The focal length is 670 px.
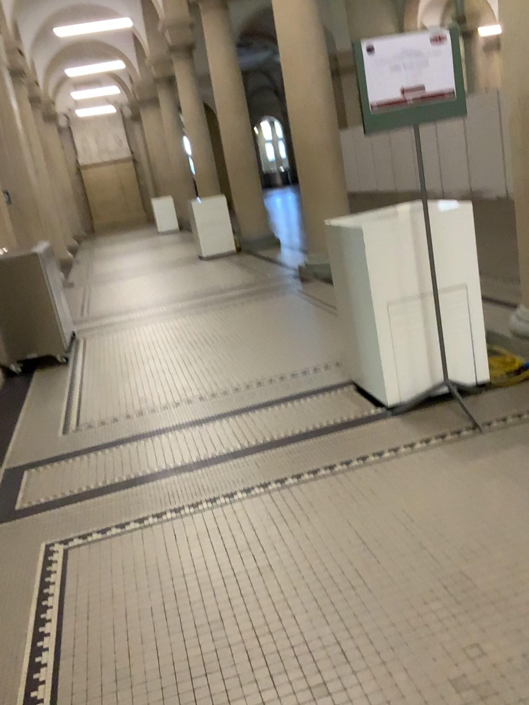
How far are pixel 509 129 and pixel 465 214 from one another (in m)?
0.67

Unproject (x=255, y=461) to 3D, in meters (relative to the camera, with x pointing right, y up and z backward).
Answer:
(-0.05, -0.53, -3.27)

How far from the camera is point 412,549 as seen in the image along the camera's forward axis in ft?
7.67

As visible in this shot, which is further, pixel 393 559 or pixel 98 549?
pixel 98 549

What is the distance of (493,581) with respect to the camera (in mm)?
2109

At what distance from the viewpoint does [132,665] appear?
2.04 meters

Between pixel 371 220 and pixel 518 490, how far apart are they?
149 cm

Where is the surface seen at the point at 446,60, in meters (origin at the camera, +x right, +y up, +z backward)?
(0.83, 1.33, -3.06)

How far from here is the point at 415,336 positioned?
3.54 m

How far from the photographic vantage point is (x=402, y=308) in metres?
3.49

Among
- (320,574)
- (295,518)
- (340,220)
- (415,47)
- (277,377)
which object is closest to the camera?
(320,574)

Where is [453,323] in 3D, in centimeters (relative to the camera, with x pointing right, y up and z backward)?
(101, 15, -359)

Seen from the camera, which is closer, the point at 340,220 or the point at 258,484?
the point at 258,484

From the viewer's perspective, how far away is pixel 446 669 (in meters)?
1.81

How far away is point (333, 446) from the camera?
10.7 feet

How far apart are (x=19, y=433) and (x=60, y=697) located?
2.46 metres

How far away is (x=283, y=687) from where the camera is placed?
184 cm

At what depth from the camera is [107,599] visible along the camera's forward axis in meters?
2.38

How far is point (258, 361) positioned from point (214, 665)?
292 cm

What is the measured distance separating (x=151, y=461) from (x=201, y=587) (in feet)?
4.00

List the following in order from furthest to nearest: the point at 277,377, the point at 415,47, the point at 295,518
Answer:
the point at 277,377 > the point at 415,47 > the point at 295,518

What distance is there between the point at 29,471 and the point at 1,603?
3.92 feet

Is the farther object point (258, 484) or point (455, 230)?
point (455, 230)
